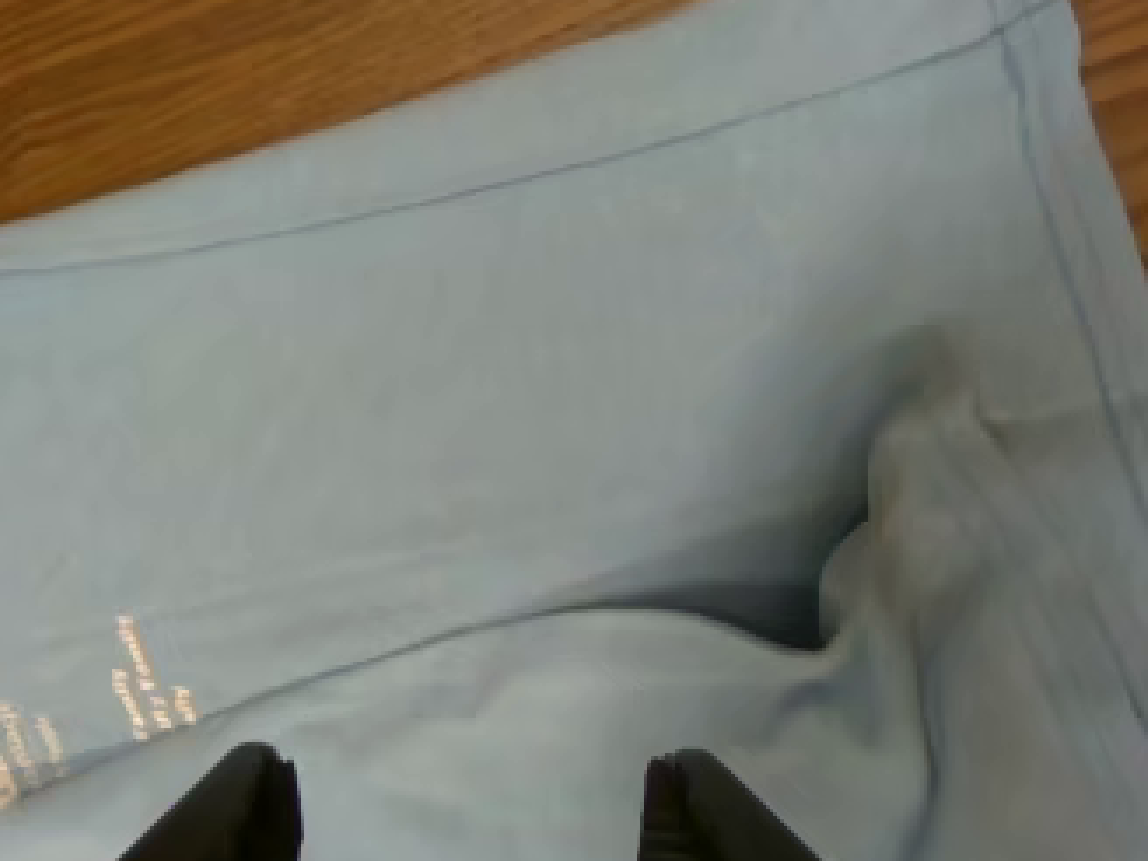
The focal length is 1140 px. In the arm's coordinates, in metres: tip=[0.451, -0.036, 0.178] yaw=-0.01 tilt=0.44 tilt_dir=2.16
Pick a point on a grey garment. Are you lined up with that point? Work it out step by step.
Grey garment: at (572, 428)
Going straight down, the gripper lands at: (666, 488)
Gap right in the picture ≈ -0.023 m
Gap up in the picture ≈ 0.014 m
Picture right, in the arm's axes = (cos(yaw), sin(yaw)) = (cos(-0.01), sin(-0.01)) = (1.000, -0.010)
Picture up, in the arm's axes = (-sin(yaw), cos(yaw)) = (0.010, 1.000)
Move = gap right * picture right + gap up * picture up = -0.023 * (1.000, -0.010) + 0.014 * (0.010, 1.000) = (-0.023, 0.014) m
New position = tip + move = (0.451, -0.036) + (-0.023, 0.014) = (0.428, -0.022) m
Length of the move = sqrt((-0.023)^2 + 0.014^2) = 0.027 m
Lined up (within 0.02 m)? 0.027 >= 0.02, so no
